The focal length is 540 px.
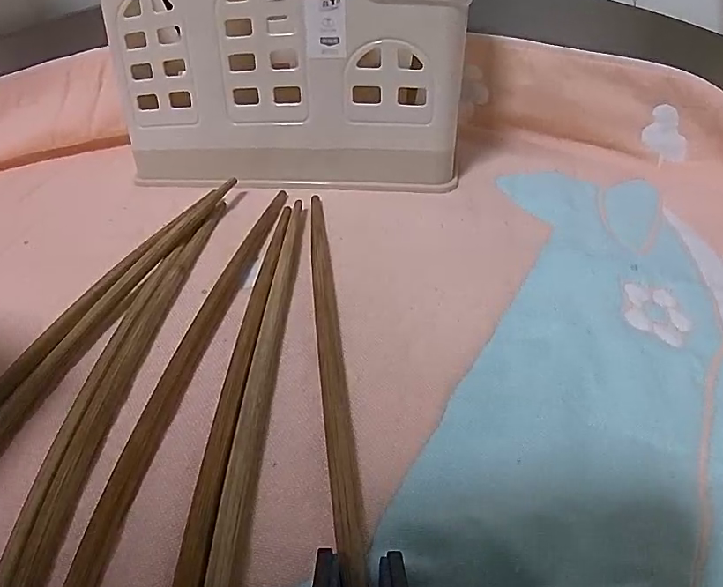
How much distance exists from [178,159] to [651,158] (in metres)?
0.305

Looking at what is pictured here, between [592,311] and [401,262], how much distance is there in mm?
81

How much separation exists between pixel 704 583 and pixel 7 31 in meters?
0.572

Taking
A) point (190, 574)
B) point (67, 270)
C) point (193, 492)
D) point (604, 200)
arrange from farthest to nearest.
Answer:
point (604, 200)
point (67, 270)
point (193, 492)
point (190, 574)

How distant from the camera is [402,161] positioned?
0.280 m

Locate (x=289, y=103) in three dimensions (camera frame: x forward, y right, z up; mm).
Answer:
(267, -35, 99)

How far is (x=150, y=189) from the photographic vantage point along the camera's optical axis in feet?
0.994

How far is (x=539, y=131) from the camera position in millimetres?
351

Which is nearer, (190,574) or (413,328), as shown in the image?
(190,574)

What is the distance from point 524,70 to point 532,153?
0.189ft

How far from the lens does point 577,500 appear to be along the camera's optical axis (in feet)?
0.437

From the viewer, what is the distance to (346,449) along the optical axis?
0.146m

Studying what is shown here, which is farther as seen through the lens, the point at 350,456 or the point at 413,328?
the point at 413,328

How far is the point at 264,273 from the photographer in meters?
0.218

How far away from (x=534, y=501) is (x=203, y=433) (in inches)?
3.85

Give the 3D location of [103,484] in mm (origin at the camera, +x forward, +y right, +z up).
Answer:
(136, -75, -51)

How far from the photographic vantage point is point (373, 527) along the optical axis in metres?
0.128

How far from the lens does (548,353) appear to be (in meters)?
0.183

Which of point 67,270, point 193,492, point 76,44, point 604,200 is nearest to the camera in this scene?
point 193,492

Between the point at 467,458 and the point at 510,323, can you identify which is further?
the point at 510,323

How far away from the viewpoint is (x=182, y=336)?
190 millimetres

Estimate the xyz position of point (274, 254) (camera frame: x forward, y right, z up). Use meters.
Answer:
(0.230, -0.037, 0.017)

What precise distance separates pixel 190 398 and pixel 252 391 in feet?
0.069
